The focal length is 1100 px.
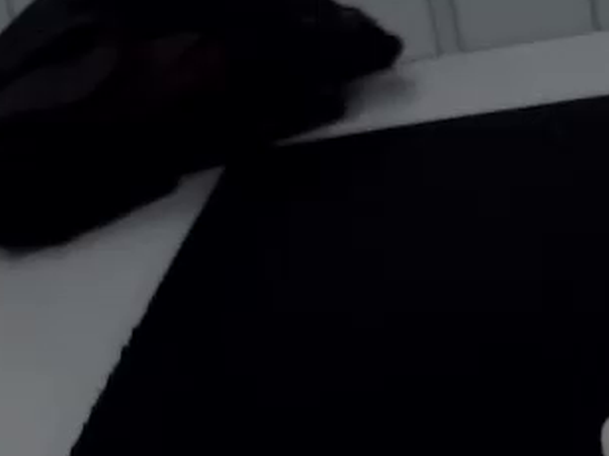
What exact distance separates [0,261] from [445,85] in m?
0.440

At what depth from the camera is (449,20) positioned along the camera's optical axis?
346.7cm

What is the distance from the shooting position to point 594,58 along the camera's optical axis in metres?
0.989

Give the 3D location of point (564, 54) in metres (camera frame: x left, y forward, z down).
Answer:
(-0.249, 1.021, -0.170)

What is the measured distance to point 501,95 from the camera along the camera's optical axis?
3.110ft

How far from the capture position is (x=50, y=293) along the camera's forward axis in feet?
2.566

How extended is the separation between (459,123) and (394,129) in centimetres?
5.5

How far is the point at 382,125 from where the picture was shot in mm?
948

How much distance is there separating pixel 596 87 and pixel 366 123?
0.204m

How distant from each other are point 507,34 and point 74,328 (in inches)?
116.12

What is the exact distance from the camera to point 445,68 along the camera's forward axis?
3.498ft

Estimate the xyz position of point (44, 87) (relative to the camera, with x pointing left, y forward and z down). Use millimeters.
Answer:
(209, 836, -112)

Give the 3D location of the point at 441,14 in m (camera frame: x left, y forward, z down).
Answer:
(-0.437, 3.464, -0.695)

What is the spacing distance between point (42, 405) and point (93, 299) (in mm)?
141

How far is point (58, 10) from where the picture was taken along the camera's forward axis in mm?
999

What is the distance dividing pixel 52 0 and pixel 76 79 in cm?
22.7

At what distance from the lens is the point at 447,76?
1.038 meters

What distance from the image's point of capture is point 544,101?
90.6 cm
